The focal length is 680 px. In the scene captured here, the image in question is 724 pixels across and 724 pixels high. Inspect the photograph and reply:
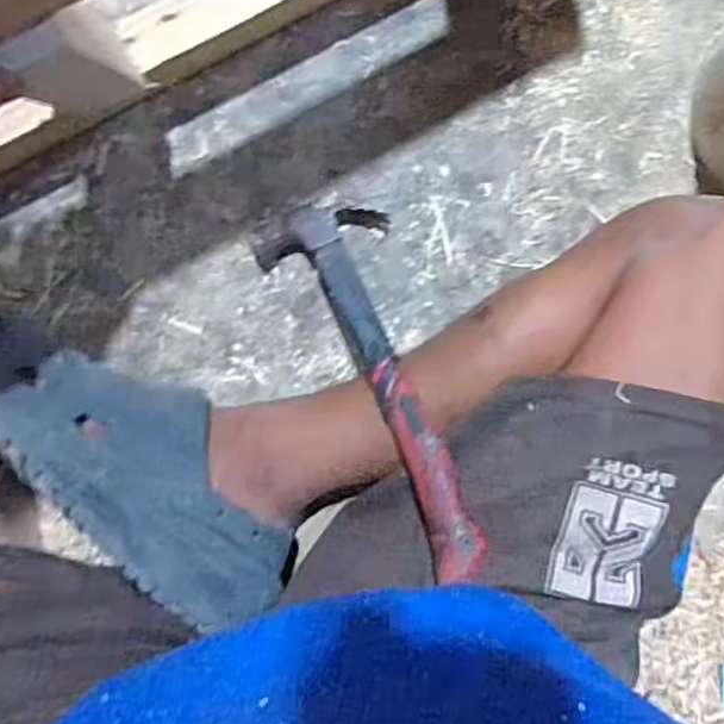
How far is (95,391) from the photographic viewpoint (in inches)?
19.13

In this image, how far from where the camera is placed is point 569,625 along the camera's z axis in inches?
17.13

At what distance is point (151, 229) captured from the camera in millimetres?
535

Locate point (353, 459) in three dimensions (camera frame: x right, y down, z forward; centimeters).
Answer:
(-0.1, 6.3, 51.4)

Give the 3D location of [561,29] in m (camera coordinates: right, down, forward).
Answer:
(0.162, -0.271, 0.500)

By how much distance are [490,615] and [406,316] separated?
0.770 ft

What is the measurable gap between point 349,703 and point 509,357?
0.221 m

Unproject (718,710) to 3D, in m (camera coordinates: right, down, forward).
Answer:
(0.316, 0.297, 0.607)

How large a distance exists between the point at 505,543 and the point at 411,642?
10.0 centimetres

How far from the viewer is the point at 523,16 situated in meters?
0.498

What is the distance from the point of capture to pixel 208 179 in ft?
1.741

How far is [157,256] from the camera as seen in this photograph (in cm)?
54.0

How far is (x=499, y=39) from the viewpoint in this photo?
1.647ft

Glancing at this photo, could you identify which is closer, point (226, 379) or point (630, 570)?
point (630, 570)

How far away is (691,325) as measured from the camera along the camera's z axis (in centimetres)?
42.0

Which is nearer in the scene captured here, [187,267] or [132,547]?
[132,547]

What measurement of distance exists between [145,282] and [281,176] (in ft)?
0.424

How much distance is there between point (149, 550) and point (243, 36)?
0.355 metres

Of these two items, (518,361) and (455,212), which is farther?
(455,212)

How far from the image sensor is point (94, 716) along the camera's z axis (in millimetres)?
374

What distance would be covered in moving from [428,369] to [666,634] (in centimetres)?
33.9
